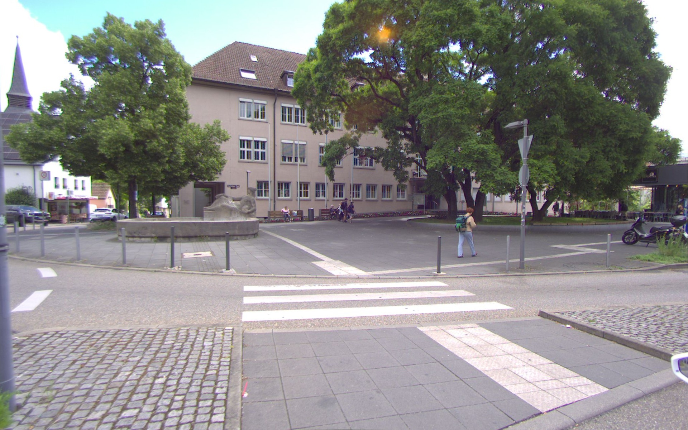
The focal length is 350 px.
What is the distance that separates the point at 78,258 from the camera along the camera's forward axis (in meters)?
9.46

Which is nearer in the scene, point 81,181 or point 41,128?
point 41,128

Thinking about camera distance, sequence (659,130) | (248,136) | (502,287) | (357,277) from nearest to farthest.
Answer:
(502,287), (357,277), (659,130), (248,136)

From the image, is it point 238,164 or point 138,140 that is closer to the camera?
point 138,140

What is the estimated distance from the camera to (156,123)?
19.0 m

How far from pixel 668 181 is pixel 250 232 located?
3600 cm

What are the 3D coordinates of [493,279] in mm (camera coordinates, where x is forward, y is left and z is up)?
(8064, -3347, -1362)

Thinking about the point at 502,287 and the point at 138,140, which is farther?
the point at 138,140

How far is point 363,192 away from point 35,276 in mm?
31116

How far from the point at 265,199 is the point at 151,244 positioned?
2121cm

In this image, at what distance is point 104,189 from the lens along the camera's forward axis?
2126 inches

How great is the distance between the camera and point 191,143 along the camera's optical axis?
22808 millimetres

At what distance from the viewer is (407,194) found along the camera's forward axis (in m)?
39.7

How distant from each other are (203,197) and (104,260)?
41809 mm

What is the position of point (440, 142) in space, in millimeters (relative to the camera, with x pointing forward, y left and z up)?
(17064, -4538, 3501)

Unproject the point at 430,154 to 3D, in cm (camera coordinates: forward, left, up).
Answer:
(1700, -405, 290)

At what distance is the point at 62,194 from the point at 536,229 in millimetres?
47713

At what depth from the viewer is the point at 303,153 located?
34.1 metres

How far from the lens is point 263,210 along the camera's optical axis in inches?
1283

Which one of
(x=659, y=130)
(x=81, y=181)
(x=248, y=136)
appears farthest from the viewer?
(x=81, y=181)

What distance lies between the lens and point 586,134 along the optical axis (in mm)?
17890

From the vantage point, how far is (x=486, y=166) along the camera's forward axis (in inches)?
660

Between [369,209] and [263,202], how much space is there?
35.6ft
